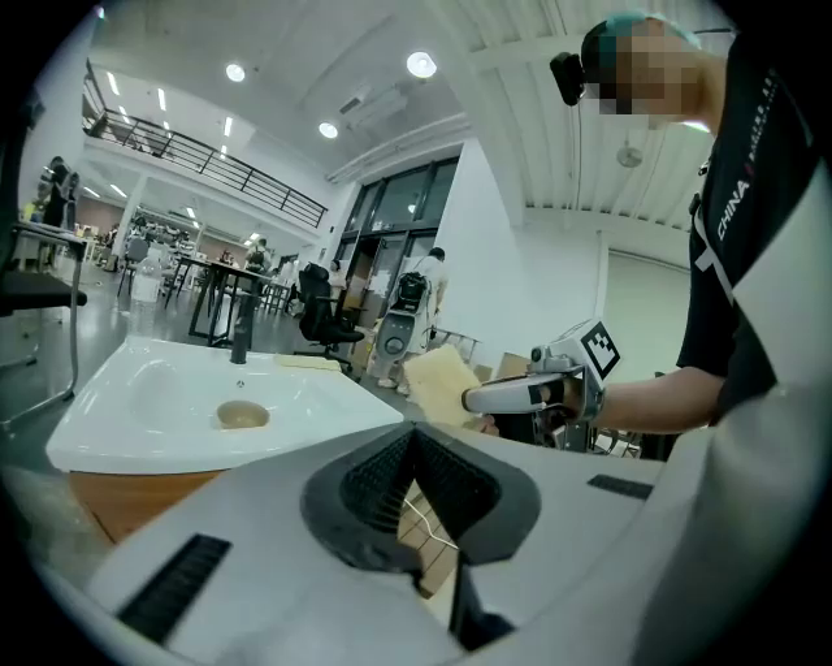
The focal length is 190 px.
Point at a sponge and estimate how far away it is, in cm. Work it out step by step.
Location: (441, 381)
Edge pixels: (423, 355), (467, 422)
Apparent size = √((467 − 423)² + (422 − 355)²) = 80 px
Real size ≈ 8.7 cm
Depth = focal length × real size / apparent size = 190 × 8.7 / 80 = 20.7 cm
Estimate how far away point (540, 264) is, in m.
2.08
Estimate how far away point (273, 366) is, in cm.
48.5
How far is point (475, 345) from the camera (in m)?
2.14
